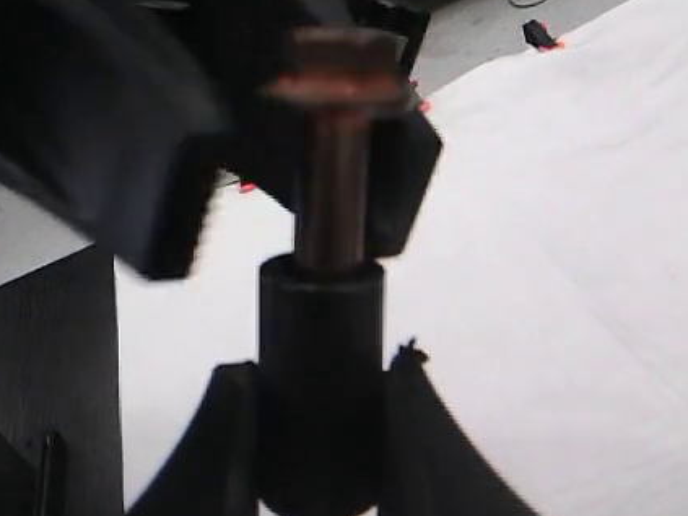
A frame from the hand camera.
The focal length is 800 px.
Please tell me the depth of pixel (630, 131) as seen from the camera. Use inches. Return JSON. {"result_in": 23.4}
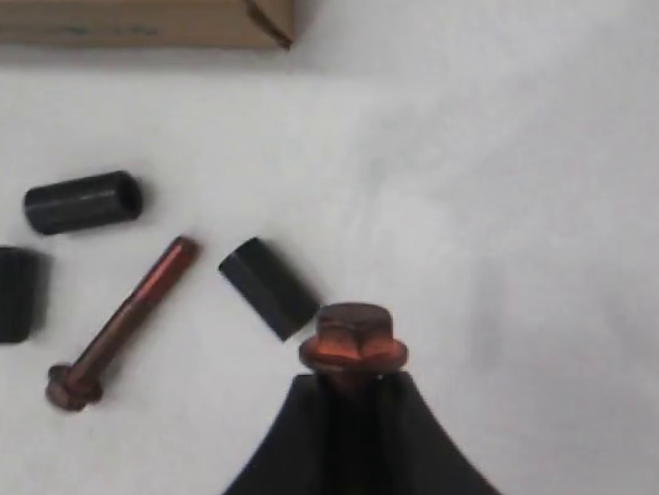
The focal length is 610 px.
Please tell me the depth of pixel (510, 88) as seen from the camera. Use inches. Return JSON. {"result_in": 7.1}
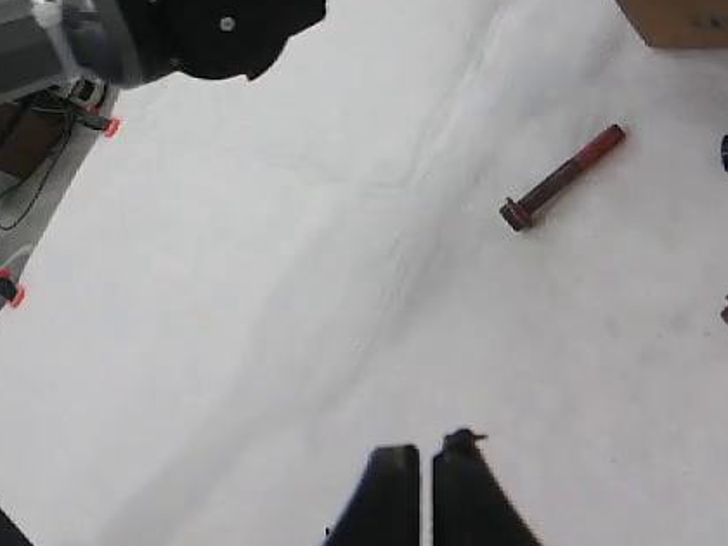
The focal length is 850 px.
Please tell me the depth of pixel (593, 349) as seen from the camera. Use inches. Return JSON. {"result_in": 15.8}
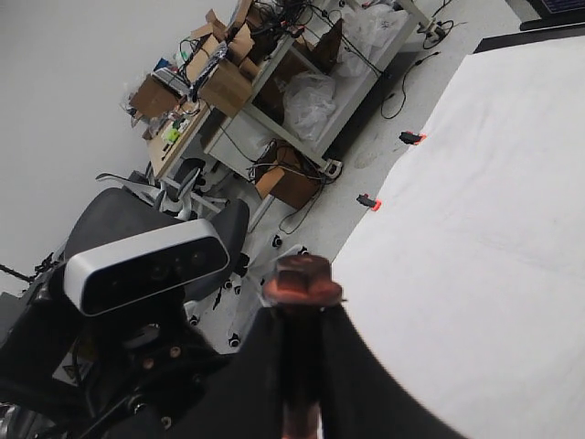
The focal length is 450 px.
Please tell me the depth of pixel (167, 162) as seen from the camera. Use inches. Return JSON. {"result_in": 109.7}
